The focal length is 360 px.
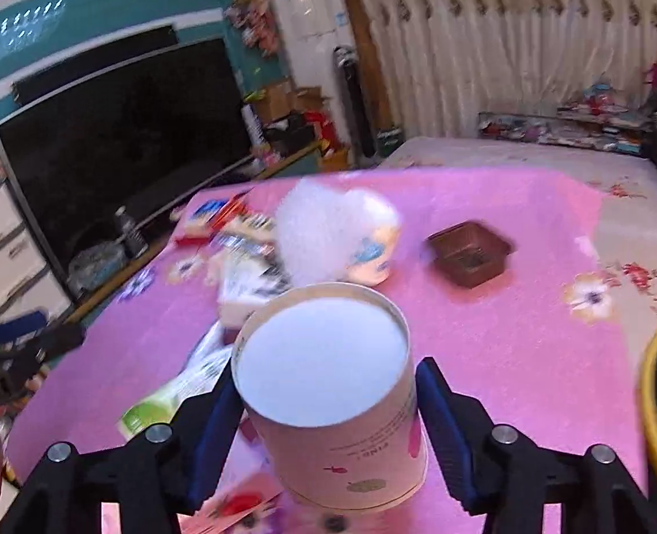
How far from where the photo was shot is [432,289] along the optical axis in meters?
0.314

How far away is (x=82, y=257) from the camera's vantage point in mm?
1341

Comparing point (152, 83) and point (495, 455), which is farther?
point (152, 83)

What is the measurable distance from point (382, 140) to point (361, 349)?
2743mm

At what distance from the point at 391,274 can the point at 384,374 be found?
257 millimetres

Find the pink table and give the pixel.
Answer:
(535, 245)

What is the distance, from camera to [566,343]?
0.736ft

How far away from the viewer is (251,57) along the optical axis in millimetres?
2240

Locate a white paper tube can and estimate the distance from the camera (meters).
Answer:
(334, 408), 0.089 meters

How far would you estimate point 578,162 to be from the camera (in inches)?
64.20

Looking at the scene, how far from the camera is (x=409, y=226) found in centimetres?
40.7

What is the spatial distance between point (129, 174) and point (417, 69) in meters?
2.255

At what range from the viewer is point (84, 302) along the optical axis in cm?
119.8

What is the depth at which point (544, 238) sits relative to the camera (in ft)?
1.070

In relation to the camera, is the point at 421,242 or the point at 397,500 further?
the point at 421,242

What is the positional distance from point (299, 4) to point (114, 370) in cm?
271.1

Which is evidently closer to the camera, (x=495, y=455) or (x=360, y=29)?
(x=495, y=455)

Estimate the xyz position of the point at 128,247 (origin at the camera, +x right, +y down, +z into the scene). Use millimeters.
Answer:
(-931, -95, 1466)

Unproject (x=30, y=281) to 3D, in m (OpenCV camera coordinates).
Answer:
(-1.194, 0.046, 1.045)
